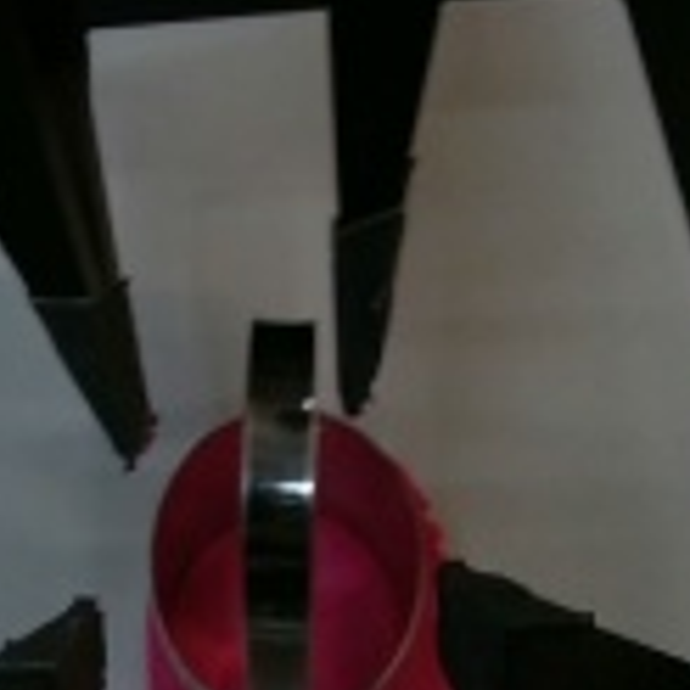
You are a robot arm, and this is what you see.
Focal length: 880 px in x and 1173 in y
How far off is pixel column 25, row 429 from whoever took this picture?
0.239 meters
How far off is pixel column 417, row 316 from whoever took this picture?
0.262 meters
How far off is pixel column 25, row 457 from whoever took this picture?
0.234 meters
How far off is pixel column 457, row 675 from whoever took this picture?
0.138 meters
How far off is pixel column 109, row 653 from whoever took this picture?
0.208 meters
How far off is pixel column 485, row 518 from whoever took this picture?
0.230 meters
